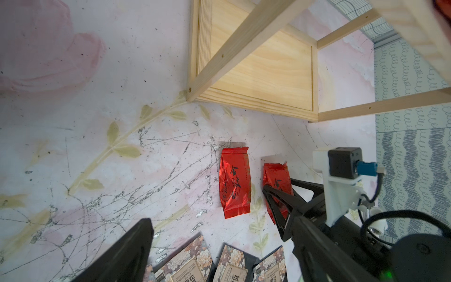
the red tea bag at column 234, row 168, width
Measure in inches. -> about 2.1in
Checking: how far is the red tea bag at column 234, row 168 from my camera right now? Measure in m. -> about 0.252m
